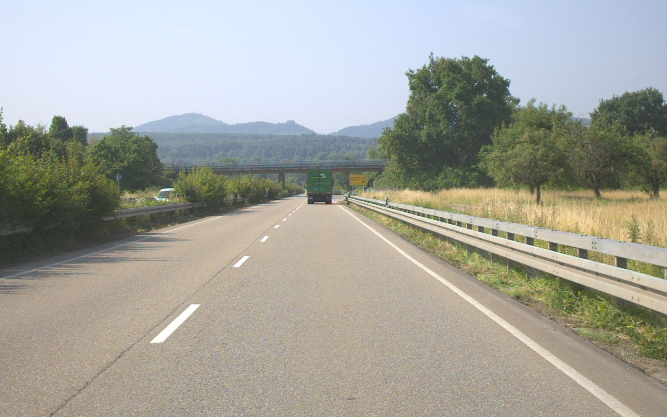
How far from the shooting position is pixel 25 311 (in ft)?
49.2

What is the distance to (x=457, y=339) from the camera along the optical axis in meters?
12.5

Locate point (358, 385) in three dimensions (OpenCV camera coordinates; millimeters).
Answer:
(197, 1367, 9635)

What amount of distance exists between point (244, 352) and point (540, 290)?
8125mm

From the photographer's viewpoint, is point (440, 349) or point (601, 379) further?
point (440, 349)

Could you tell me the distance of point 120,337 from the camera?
40.8 ft

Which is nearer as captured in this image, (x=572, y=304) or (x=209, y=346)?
(x=209, y=346)

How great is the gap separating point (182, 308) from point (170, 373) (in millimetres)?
5389

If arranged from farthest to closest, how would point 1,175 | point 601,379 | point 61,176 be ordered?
1. point 61,176
2. point 1,175
3. point 601,379

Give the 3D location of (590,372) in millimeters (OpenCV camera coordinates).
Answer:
(2154, 1362, 10368)

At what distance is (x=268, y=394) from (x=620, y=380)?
2.92 metres

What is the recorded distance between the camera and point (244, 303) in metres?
16.3

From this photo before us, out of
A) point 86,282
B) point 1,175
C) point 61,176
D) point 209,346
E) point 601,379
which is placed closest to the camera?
point 601,379

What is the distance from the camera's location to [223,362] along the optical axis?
35.5ft

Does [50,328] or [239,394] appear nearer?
[239,394]

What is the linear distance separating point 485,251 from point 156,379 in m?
17.4

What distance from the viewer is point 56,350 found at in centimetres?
1145

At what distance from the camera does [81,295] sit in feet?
56.8

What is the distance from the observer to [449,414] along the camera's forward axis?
8379 millimetres

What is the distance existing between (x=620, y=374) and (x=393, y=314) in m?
4.98

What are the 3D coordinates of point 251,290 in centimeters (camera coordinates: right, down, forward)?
(-122, 120, 1823)

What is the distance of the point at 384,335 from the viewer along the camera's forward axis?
42.2 ft

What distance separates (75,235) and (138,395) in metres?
26.5
